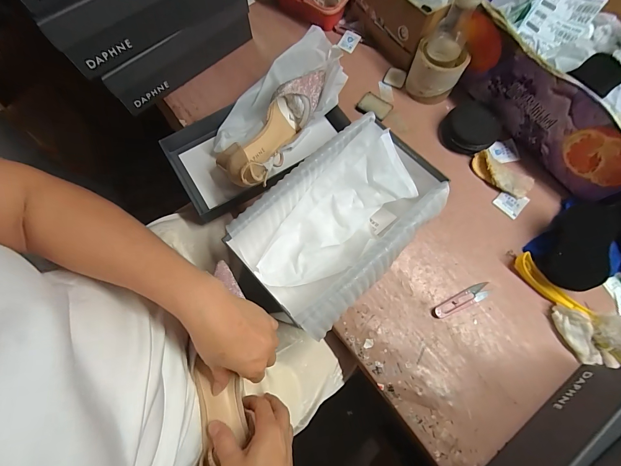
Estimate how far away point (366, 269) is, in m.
0.399
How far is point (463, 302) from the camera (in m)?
0.453
